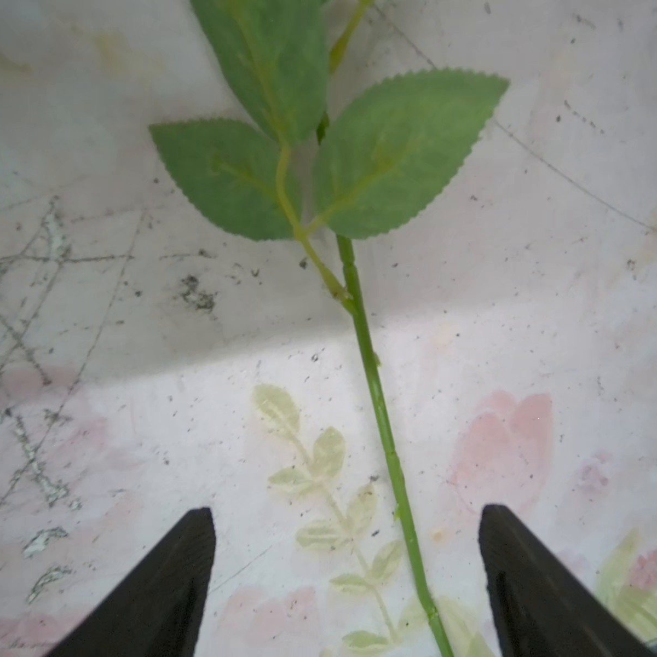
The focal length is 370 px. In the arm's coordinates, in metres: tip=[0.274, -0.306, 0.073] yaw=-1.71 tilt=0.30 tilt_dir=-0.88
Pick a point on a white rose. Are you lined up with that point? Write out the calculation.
White rose: at (378, 398)
Where the gripper would land: (317, 414)
Error right in the picture ≈ 0.024 m
Error up in the picture ≈ 0.005 m
Picture right, in the arm's axes = (cos(yaw), sin(yaw)) = (cos(-1.71), sin(-1.71)) = (-0.139, -0.990)
Picture up, in the arm's axes = (-sin(yaw), cos(yaw)) = (0.990, -0.139)
Move = error right × picture right + error up × picture up = 0.024 × (-0.139, -0.990) + 0.005 × (0.990, -0.139) = (0.002, -0.024) m
Goal = tip + move = (0.274, -0.306) + (0.002, -0.024) = (0.276, -0.330) m
Length of the move = √(0.002² + (-0.024)²) = 0.024 m
Lined up (within 0.02 m)? 0.024 ≥ 0.02, so no
